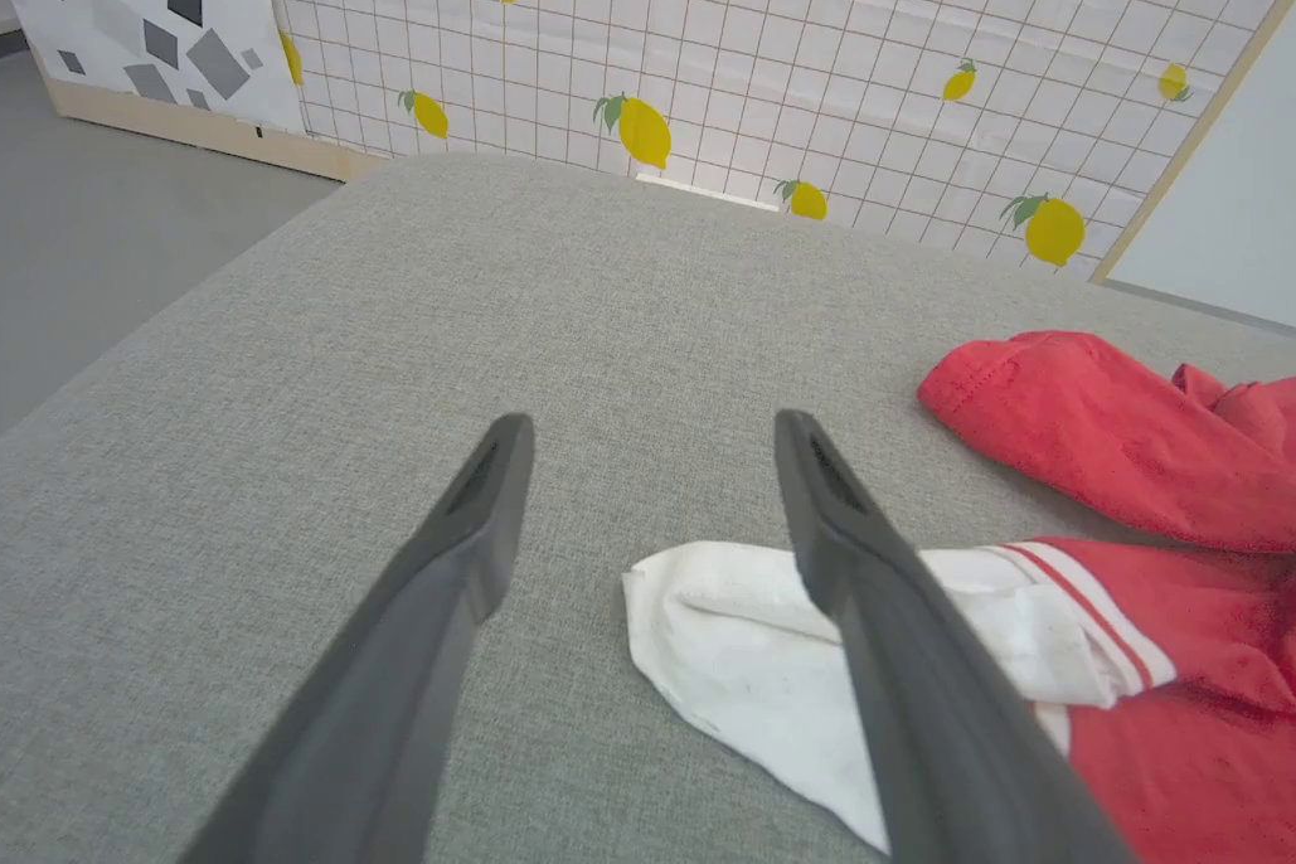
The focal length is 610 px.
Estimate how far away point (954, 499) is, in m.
0.23
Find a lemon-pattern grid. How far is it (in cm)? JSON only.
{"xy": [833, 57], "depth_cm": 75.8}
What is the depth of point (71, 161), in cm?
102.1
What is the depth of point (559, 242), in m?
0.33
